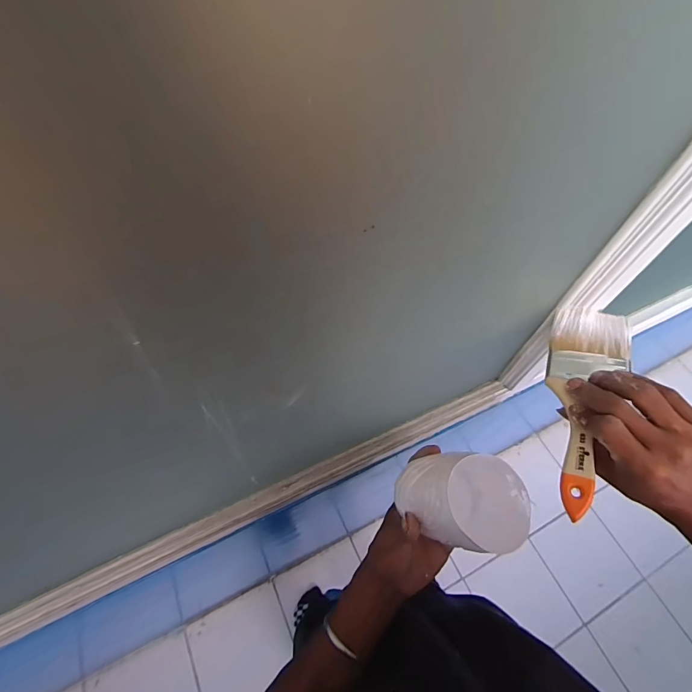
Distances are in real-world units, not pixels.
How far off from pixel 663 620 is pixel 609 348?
171.2 centimetres

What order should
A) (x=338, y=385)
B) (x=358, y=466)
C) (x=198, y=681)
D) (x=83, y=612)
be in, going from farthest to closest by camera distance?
1. (x=198, y=681)
2. (x=83, y=612)
3. (x=338, y=385)
4. (x=358, y=466)

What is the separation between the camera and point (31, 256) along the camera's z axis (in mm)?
272

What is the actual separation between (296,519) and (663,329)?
2076mm

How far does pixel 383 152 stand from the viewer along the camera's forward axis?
54.6 cm

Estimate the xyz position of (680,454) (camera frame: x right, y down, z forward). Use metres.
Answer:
(0.266, 0.086, 0.304)

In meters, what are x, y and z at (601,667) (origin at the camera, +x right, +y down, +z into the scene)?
(0.901, 1.135, 1.351)

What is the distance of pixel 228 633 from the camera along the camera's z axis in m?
1.369

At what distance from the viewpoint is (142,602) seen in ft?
4.222

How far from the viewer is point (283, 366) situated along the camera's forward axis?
2.018 ft

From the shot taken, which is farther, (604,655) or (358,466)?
(604,655)

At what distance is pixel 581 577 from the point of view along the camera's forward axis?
1.460 m

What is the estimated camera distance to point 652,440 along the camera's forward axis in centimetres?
31.2

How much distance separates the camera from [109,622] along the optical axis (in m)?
1.258

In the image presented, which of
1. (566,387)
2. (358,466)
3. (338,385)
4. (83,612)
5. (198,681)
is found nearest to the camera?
(566,387)

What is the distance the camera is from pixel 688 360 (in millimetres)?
2030

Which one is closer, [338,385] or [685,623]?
[338,385]

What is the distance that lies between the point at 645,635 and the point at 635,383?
66.97 inches

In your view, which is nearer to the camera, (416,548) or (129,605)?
(416,548)

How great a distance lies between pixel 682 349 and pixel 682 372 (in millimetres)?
136

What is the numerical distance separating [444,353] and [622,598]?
1.525 m

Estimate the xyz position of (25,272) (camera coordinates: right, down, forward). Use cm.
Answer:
(-21.8, -5.0, 26.0)

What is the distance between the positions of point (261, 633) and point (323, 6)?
1741 mm
